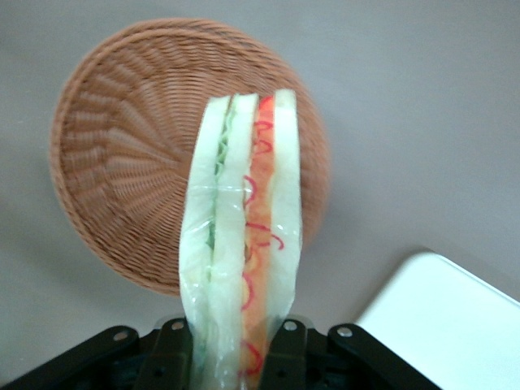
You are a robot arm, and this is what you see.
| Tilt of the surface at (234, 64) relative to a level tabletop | 62° |
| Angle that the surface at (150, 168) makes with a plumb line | 88° |
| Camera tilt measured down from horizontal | 75° |
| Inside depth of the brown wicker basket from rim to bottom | 4.8 cm |
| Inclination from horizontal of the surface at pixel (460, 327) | 0° |
